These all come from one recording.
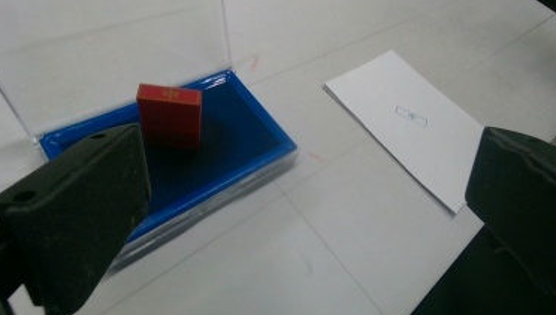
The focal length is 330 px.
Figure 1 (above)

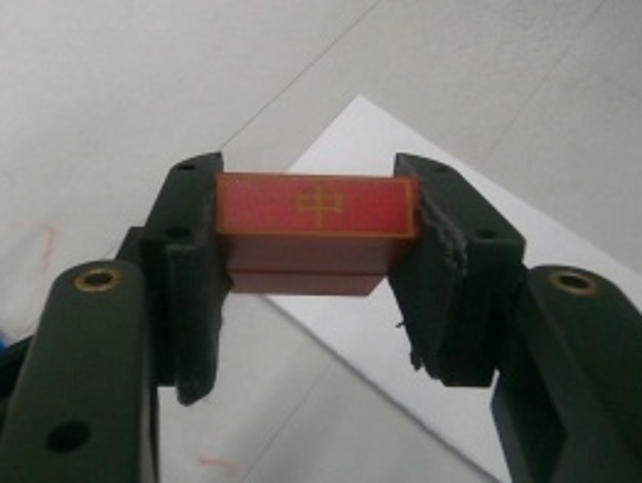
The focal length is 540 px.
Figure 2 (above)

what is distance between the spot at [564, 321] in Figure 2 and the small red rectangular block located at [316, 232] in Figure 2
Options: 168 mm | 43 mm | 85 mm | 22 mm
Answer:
43 mm
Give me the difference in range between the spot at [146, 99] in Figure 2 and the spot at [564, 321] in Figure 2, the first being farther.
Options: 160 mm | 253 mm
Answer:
160 mm
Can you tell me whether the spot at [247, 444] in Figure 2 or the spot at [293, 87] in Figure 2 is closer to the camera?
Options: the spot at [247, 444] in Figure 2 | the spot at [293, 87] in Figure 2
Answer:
the spot at [247, 444] in Figure 2
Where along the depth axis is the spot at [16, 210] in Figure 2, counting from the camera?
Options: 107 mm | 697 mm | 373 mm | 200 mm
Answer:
200 mm
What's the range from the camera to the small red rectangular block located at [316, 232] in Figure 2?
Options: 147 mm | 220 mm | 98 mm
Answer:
98 mm
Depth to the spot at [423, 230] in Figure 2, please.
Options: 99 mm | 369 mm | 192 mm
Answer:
99 mm
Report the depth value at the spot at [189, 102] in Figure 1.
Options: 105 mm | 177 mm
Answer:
177 mm
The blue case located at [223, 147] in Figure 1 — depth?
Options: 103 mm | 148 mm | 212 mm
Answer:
212 mm
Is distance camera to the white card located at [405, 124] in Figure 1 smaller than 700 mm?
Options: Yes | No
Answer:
Yes
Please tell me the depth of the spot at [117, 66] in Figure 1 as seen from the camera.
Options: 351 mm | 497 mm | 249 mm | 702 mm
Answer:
249 mm
